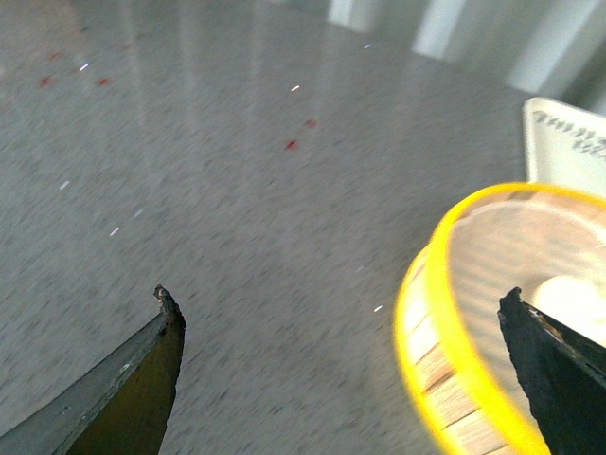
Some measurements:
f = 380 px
quick check: the basket near (x=445, y=323) left or right of the tool tip right
find the forward offset of the basket near (x=445, y=323) from the fingertips along the gripper's pointing direction
Give it in cm. No need to be exact. Write numbers in words. seven centimetres
Homework: given the wrist camera view, must the robot's hand move up or down to point directly at the basket near (x=445, y=323)? down
